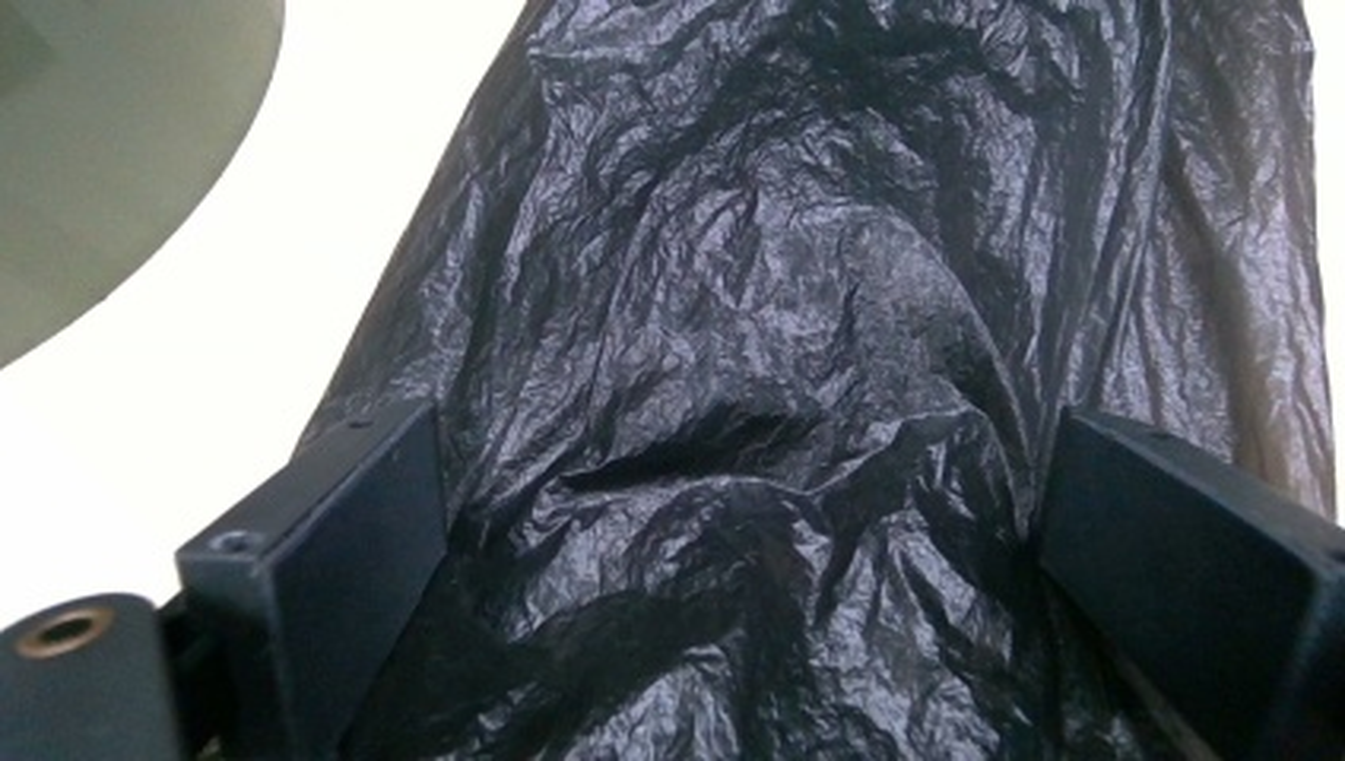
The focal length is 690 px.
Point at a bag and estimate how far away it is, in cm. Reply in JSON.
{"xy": [791, 318], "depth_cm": 10.3}
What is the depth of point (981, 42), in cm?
12.7
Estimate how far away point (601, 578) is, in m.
0.089
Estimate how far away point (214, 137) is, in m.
0.119
